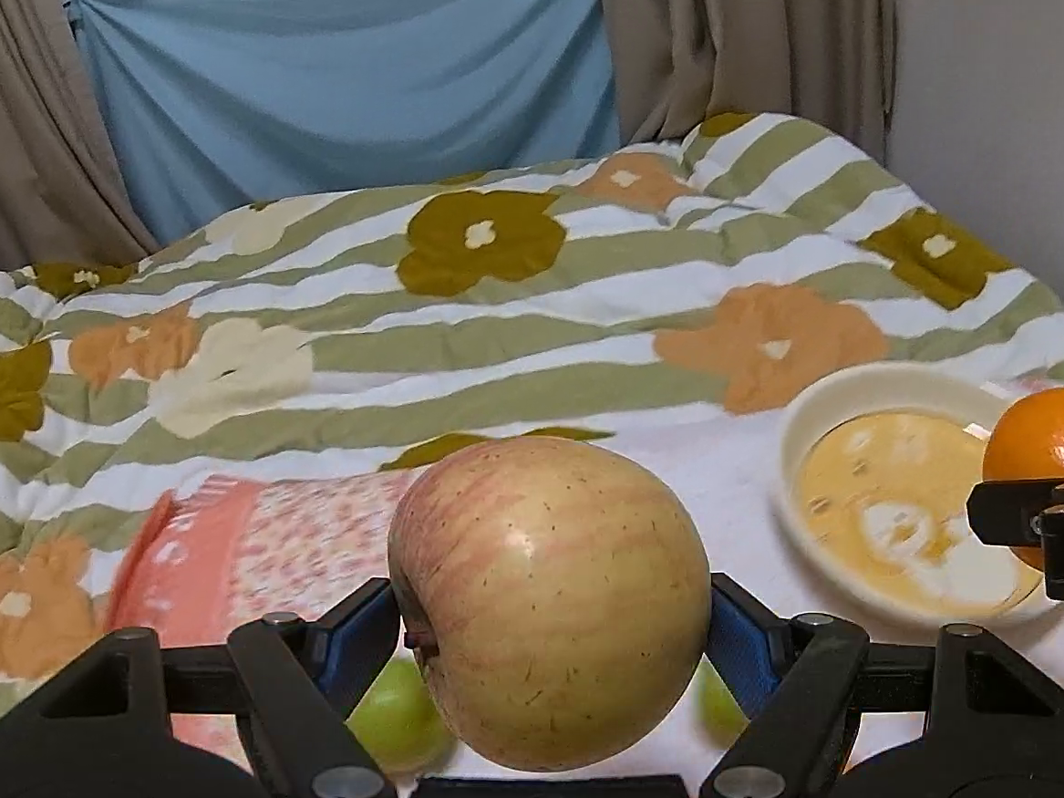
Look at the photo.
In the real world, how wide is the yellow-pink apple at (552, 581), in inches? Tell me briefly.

Just about 2.3 inches.

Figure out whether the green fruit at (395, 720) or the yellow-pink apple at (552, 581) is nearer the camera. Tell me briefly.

Looks like the yellow-pink apple.

